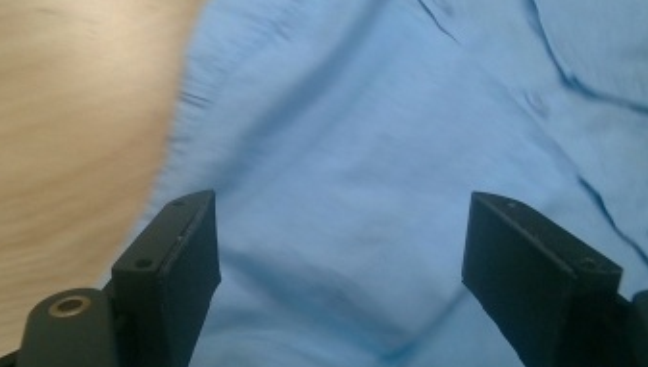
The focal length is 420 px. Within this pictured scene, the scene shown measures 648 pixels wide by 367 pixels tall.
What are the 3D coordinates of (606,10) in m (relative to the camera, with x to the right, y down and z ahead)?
(0.169, -0.104, 0.260)

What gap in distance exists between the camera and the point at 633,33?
25.1cm

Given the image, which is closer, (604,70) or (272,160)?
(272,160)

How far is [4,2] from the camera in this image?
0.176 m

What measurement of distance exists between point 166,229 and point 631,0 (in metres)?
0.317

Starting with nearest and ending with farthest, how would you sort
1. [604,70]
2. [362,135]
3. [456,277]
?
[456,277] < [362,135] < [604,70]

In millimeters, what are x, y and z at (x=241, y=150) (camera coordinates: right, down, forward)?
(-31, -12, 155)

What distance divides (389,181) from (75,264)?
4.34 inches

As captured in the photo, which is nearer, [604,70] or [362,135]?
[362,135]

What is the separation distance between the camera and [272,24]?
0.634 feet

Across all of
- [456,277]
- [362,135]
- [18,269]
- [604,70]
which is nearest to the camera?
[18,269]

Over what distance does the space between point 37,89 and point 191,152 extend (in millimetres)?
65

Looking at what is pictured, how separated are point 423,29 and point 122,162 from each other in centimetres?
15.8

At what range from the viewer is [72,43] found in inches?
6.70

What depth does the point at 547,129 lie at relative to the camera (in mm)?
192

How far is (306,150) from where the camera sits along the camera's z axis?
0.161 meters

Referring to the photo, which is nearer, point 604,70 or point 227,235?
point 227,235

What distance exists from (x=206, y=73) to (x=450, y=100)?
10.8 cm

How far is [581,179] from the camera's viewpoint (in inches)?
7.03

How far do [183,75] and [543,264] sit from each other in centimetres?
14.9

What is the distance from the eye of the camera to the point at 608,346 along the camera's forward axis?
2.55 inches

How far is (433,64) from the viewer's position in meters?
0.204

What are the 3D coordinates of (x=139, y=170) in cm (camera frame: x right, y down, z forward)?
(-6.5, -0.5, 14.3)
